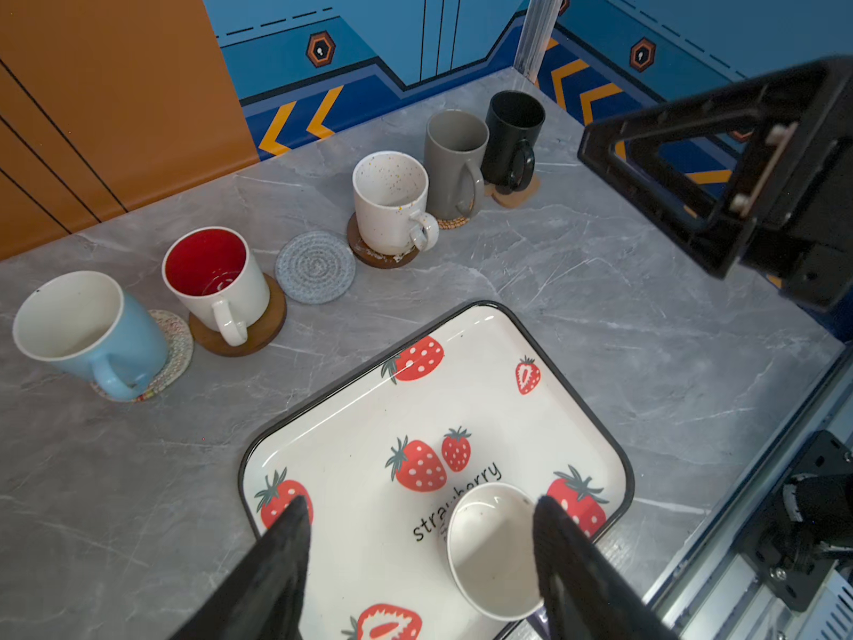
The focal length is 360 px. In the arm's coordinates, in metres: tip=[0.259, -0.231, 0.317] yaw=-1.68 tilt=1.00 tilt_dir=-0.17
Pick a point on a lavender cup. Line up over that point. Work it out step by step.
Lavender cup: pixel (490, 548)
Spot straight below the gripper: (391, 535)
Error right in the picture ≈ 0.095 m
Error up in the picture ≈ -0.013 m
Picture right, in the arm's axes = (cos(yaw), sin(yaw)) = (cos(-1.68), sin(-1.68)) = (-0.109, -0.994)
Picture up, in the arm's axes = (-sin(yaw), cos(yaw)) = (0.994, -0.109)
Move = error right · picture right + error up · picture up = 0.095 · (-0.109, -0.994) + (-0.013) · (0.994, -0.109) = (-0.023, -0.093) m
Goal = tip + move = (0.259, -0.231) + (-0.023, -0.093) = (0.236, -0.324) m
Distance to move = √((-0.023)² + (-0.093)²) = 0.096 m
Lined up to begin with (within 0.02 m)? 0.096 ≥ 0.02, so no
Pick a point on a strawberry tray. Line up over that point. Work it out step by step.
Strawberry tray: pixel (346, 443)
Spot straight below the gripper: (391, 535)
Error right in the picture ≈ -0.052 m
Error up in the picture ≈ 0.080 m
Picture right, in the arm's axes = (cos(yaw), sin(yaw)) = (cos(-1.68), sin(-1.68)) = (-0.109, -0.994)
Picture up, in the arm's axes = (-sin(yaw), cos(yaw)) = (0.994, -0.109)
Move = error right · picture right + error up · picture up = -0.052 · (-0.109, -0.994) + 0.080 · (0.994, -0.109) = (0.085, 0.043) m
Goal = tip + move = (0.259, -0.231) + (0.085, 0.043) = (0.344, -0.188) m
Distance to move = √(0.085² + 0.043²) = 0.095 m
Lined up to begin with (within 0.02 m)? 0.095 ≥ 0.02, so no
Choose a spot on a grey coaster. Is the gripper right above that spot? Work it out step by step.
Grey coaster: pixel (315, 267)
Spot straight below the gripper: (391, 535)
Error right in the picture ≈ -0.112 m
Error up in the picture ≈ 0.290 m
Picture right, in the arm's axes = (cos(yaw), sin(yaw)) = (cos(-1.68), sin(-1.68)) = (-0.109, -0.994)
Picture up, in the arm's axes = (-sin(yaw), cos(yaw)) = (0.994, -0.109)
Move = error right · picture right + error up · picture up = -0.112 · (-0.109, -0.994) + 0.290 · (0.994, -0.109) = (0.300, 0.080) m
Goal = tip + move = (0.259, -0.231) + (0.300, 0.080) = (0.559, -0.151) m
Distance to move = √(0.300² + 0.080²) = 0.310 m
Lined up (within 0.02 m)? 0.310 ≥ 0.02, so no
